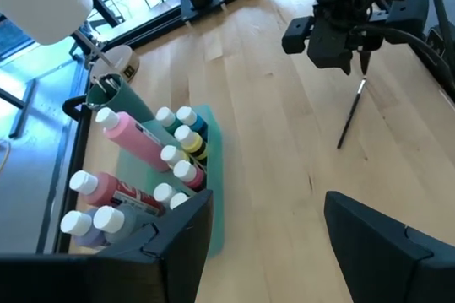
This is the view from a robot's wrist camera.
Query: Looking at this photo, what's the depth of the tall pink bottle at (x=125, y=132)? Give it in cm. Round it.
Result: 42 cm
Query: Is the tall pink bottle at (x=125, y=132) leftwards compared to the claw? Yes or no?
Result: Yes
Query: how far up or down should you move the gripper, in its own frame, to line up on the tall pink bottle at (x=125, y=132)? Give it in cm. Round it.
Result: Down 6 cm
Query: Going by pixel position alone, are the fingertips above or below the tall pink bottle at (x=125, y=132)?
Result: Below
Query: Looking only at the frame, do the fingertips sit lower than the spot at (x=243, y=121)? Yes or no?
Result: Yes
